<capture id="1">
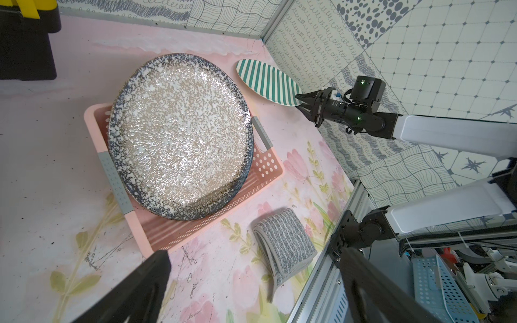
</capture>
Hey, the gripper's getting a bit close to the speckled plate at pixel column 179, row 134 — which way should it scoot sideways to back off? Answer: right
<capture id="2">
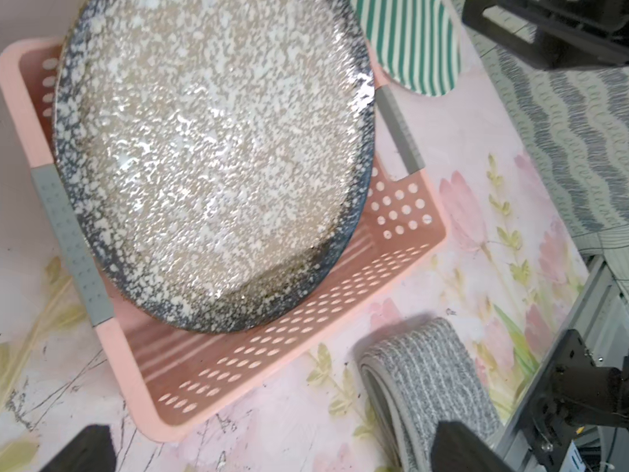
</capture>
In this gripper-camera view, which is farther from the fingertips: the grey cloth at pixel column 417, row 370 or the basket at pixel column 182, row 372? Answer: grey cloth
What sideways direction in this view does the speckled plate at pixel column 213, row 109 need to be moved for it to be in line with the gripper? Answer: right
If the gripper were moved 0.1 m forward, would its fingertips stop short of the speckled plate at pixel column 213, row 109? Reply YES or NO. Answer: YES
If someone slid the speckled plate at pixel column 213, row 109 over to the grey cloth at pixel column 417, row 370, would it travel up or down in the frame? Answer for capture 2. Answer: down
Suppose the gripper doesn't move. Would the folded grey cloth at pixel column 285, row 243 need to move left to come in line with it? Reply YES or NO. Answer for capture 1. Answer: YES
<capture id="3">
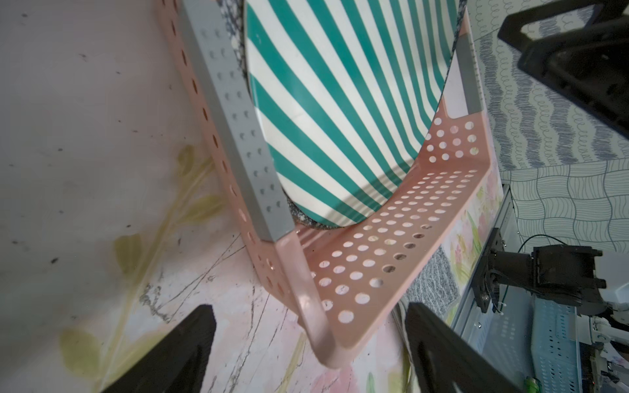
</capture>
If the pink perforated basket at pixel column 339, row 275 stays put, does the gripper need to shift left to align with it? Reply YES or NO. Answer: NO
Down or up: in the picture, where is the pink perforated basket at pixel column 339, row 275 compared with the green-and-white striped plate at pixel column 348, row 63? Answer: down
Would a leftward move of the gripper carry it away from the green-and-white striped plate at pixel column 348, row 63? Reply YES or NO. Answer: YES
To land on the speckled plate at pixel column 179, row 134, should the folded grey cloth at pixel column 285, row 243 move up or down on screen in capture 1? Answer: up
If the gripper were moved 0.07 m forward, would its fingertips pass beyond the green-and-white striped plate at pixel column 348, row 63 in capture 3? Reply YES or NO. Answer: NO
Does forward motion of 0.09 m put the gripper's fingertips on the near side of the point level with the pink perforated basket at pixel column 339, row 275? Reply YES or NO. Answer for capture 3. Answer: NO
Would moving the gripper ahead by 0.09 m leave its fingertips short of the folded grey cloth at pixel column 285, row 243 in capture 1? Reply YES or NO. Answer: YES
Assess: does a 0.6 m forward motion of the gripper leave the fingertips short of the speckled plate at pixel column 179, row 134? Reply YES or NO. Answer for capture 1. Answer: NO
